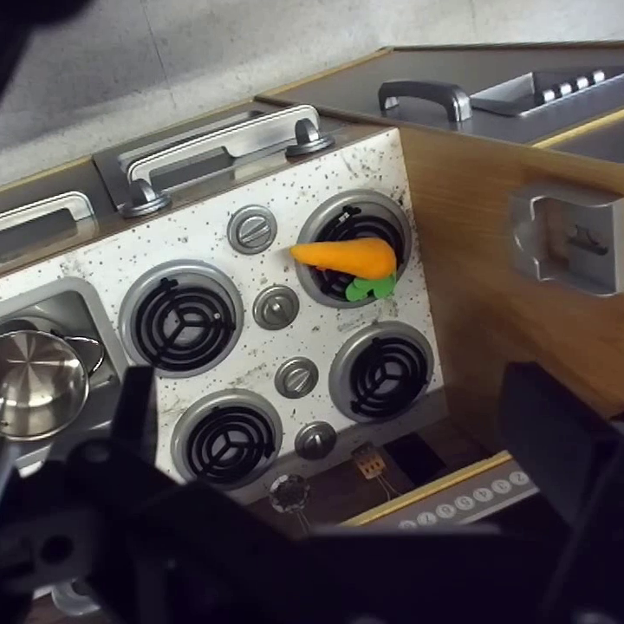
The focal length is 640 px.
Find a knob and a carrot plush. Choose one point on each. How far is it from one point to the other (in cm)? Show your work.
Knob: pixel (278, 302), depth ≈ 69.9 cm
Carrot plush: pixel (363, 256), depth ≈ 65.0 cm
Difference in the image plane ≈ 9.5 cm
Depth difference = 69.9 − 65.0 = 4.9 cm
Total distance = √(difference in the image plane² + depth difference²) = √(9.5² + 4.9²) = 10.7 cm
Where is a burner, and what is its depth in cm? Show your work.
Location: (382, 369)
Edges: (331, 371), (432, 371)
Apparent size = 432 − 331 = 101 px
Physical size ≈ 12.2 cm
Depth = focal length × physical size / apparent size = 640 × 12.2 / 101 = 77.3 cm
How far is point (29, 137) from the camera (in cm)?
110.1
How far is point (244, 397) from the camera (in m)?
0.724
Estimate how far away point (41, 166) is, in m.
1.121
